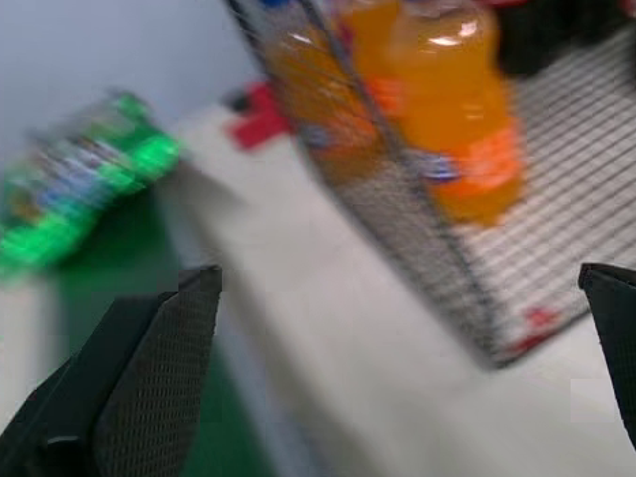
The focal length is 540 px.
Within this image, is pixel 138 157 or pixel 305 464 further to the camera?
pixel 138 157

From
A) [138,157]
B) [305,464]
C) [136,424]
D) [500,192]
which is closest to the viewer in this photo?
[136,424]

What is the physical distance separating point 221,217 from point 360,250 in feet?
0.497

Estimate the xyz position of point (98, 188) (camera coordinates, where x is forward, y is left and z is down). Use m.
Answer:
(0.403, 0.161, -0.037)

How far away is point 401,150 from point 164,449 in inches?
5.85

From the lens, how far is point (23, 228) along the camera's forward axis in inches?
15.54

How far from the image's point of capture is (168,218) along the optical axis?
1.154 feet

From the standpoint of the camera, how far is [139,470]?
69 millimetres

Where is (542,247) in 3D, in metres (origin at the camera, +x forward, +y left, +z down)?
(0.296, -0.127, 0.005)

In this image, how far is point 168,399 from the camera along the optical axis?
3.09 inches

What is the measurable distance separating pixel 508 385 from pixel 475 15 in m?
0.181

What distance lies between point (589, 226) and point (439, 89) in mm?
117

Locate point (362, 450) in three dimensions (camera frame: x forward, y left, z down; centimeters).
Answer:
(24.9, -2.1, 9.8)

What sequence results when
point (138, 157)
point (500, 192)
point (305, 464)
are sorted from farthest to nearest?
point (138, 157) → point (500, 192) → point (305, 464)

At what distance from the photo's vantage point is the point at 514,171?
30.4 cm

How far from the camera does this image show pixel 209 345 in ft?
0.321

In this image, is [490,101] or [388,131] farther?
[490,101]

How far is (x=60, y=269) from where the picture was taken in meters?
0.357

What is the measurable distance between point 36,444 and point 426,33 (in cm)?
25.1

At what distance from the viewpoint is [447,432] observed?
0.238m

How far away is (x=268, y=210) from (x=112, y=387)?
377 millimetres

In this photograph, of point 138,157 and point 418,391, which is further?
point 138,157

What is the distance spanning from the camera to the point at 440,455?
0.759 ft
